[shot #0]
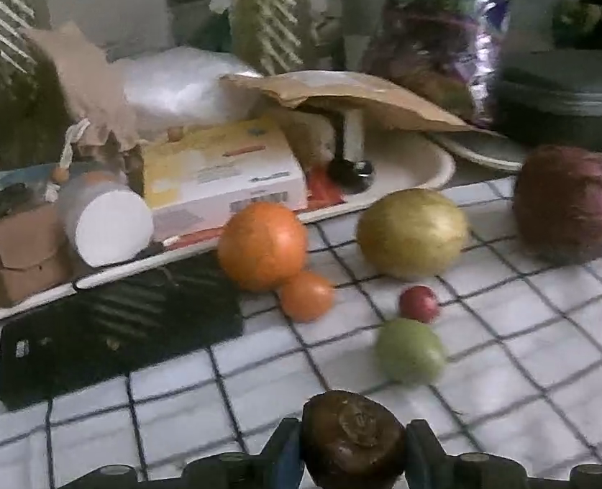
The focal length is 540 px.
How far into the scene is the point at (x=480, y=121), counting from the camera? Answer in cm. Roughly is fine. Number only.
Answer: 42
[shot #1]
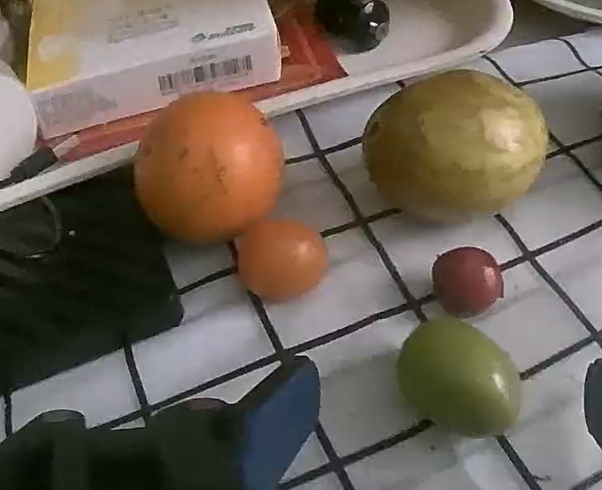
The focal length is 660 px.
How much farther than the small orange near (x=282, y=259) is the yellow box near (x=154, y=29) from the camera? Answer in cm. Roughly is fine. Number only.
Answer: 6
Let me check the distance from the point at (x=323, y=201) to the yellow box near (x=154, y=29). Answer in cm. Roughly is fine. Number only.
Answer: 11
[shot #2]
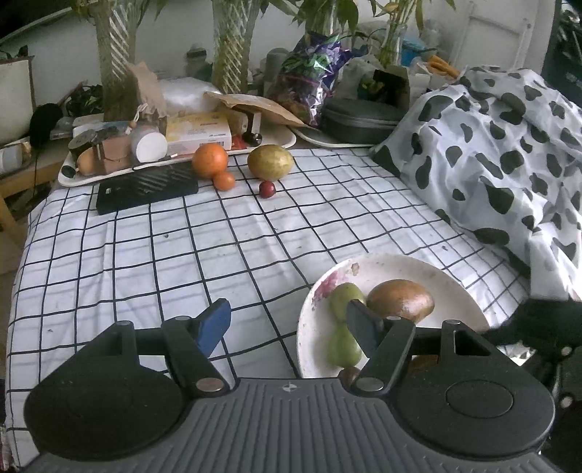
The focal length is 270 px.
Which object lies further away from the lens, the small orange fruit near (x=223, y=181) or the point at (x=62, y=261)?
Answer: small orange fruit near (x=223, y=181)
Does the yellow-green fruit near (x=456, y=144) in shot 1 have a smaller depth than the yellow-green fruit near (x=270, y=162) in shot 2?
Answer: Yes.
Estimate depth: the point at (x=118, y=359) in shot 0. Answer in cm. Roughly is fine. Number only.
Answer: 27
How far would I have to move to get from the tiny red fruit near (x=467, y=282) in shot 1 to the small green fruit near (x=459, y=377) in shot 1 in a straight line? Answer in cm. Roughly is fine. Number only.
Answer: 4
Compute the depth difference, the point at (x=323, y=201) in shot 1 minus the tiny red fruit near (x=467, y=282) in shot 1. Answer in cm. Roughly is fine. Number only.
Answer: 4
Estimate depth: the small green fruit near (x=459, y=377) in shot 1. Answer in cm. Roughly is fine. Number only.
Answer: 17
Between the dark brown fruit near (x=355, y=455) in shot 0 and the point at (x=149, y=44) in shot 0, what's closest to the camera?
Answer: dark brown fruit near (x=355, y=455) in shot 0
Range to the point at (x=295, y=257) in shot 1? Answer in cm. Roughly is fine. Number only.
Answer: 21
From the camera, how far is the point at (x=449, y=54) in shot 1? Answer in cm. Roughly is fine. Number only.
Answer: 28
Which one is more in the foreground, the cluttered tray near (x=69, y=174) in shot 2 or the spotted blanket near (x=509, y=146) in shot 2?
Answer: cluttered tray
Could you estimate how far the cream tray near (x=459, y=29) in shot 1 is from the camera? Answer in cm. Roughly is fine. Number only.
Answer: 30
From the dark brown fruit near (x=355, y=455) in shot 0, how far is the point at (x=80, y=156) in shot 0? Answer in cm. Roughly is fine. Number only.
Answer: 29
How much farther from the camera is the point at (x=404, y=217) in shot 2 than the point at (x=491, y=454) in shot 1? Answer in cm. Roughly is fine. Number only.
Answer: 19
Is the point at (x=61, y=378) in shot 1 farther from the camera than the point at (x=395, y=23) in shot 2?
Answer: No.
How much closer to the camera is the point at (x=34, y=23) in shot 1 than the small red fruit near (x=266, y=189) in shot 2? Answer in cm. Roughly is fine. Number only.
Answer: 7
